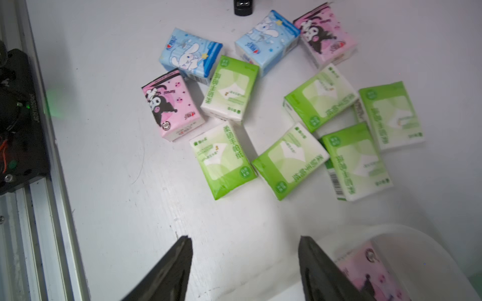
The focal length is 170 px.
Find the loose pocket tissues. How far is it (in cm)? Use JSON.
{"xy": [289, 161], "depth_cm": 19.2}
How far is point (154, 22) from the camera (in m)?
0.27
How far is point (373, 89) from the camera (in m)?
0.20
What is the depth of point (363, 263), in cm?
16.3
